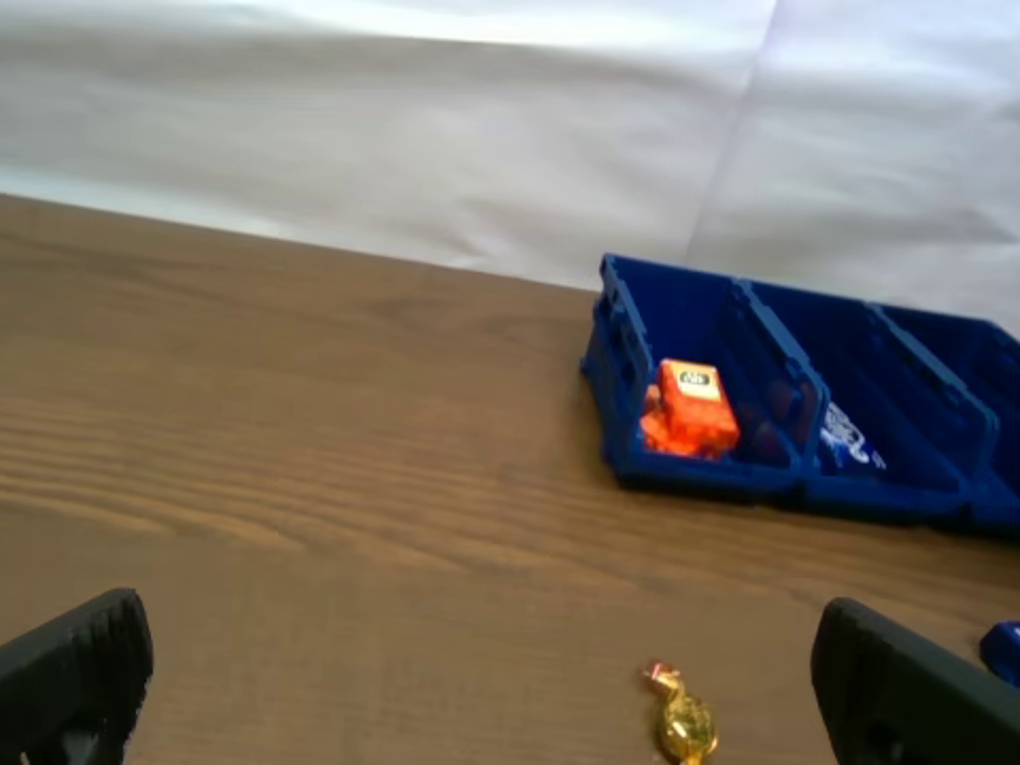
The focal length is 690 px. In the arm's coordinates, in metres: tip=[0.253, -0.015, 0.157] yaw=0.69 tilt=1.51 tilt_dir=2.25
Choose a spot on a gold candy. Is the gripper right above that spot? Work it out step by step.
Gold candy: at (687, 732)
Where the gripper would land: below the image
Gap right in the image ~ 0.107 m
Gap up in the image ~ 0.096 m
Image right, in the arm's axes = (cos(yaw), sin(yaw)) = (cos(0.69), sin(0.69)) = (0.771, 0.637)
Image up, in the arm's axes = (-sin(yaw), cos(yaw)) = (-0.637, 0.771)
Move = gap right * image right + gap up * image up = 0.107 * (0.771, 0.637) + 0.096 * (-0.637, 0.771) = (0.021, 0.142) m
Target = tip + move = (0.253, -0.015) + (0.021, 0.142) = (0.274, 0.127) m
Length of the move = sqrt(0.021**2 + 0.142**2) = 0.144 m
Lined up (within 0.02 m)? 0.144 >= 0.02, so no
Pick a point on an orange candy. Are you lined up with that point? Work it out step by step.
Orange candy: at (687, 421)
Where the gripper would land: below the image
Gap right in the image ~ 0.132 m
Gap up in the image ~ 0.265 m
Image right, in the arm's axes = (cos(yaw), sin(yaw)) = (cos(0.69), sin(0.69)) = (0.771, 0.637)
Image up, in the arm's axes = (-sin(yaw), cos(yaw)) = (-0.637, 0.771)
Move = gap right * image right + gap up * image up = 0.132 * (0.771, 0.637) + 0.265 * (-0.637, 0.771) = (-0.067, 0.288) m
Target = tip + move = (0.253, -0.015) + (-0.067, 0.288) = (0.186, 0.273) m
Length of the move = sqrt((-0.067)**2 + 0.288**2) = 0.296 m
Lined up (within 0.02 m)? 0.296 >= 0.02, so no
